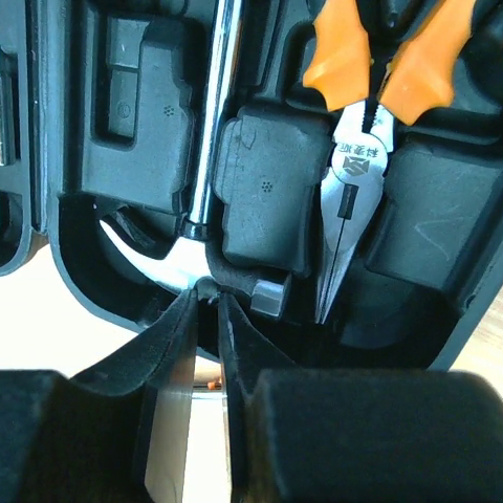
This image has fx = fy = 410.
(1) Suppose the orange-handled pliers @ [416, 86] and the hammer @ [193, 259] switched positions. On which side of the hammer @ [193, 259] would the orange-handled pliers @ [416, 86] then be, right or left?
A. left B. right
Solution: A. left
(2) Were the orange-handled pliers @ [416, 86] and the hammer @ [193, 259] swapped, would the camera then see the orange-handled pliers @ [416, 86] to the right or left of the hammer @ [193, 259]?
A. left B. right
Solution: A. left
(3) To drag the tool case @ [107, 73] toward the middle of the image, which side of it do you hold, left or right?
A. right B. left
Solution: A. right
